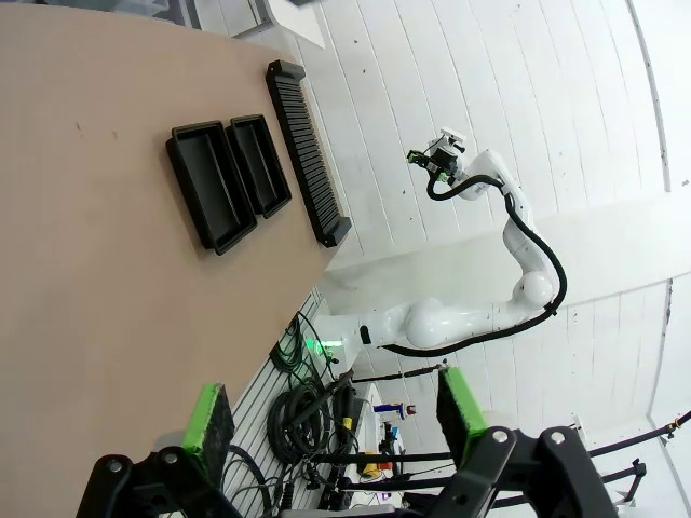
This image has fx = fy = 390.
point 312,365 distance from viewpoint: 1.12 metres.
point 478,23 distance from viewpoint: 1.67 metres.
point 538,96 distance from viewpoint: 1.75 metres.
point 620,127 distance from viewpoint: 1.67 metres.
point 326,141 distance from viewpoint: 2.11 metres.
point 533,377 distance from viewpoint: 2.40 metres.
